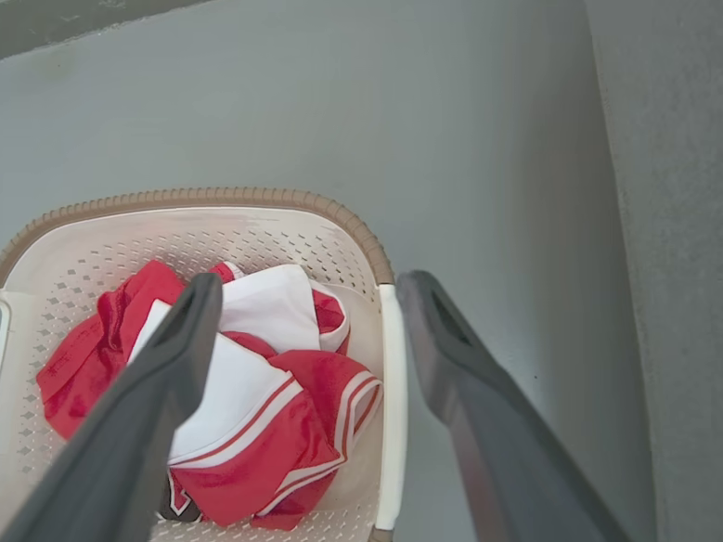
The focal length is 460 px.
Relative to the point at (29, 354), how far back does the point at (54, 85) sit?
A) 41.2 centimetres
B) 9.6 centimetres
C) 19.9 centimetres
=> C) 19.9 centimetres
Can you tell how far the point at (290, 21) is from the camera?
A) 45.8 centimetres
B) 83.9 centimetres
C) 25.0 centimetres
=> A) 45.8 centimetres
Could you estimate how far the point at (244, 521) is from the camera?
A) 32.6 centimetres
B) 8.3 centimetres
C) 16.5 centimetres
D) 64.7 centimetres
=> A) 32.6 centimetres
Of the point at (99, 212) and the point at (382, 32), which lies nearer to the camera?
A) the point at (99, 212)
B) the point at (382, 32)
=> A) the point at (99, 212)
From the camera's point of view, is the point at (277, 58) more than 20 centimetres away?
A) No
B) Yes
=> B) Yes
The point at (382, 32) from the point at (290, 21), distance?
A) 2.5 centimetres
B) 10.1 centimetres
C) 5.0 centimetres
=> B) 10.1 centimetres
